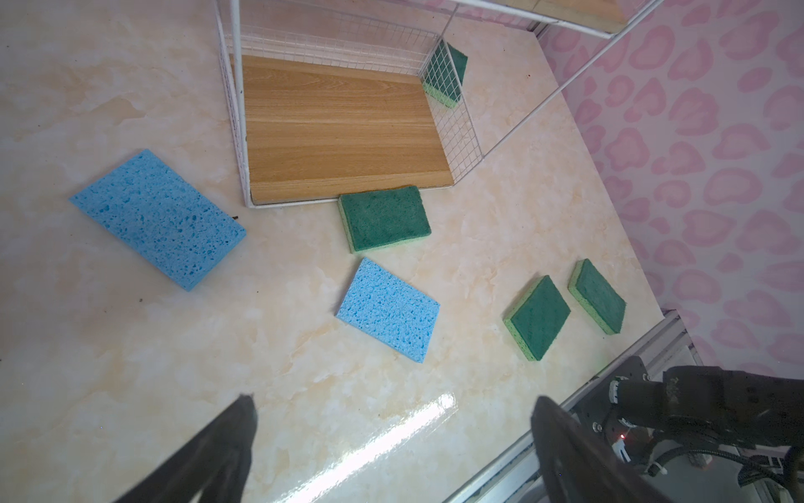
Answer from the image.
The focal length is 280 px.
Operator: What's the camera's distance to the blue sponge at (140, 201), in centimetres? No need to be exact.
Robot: 27 centimetres
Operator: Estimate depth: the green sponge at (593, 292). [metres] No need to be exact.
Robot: 0.50 metres
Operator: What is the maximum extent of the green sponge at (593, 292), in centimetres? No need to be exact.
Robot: 13 centimetres
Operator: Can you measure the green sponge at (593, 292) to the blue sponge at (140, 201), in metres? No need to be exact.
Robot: 0.65 metres
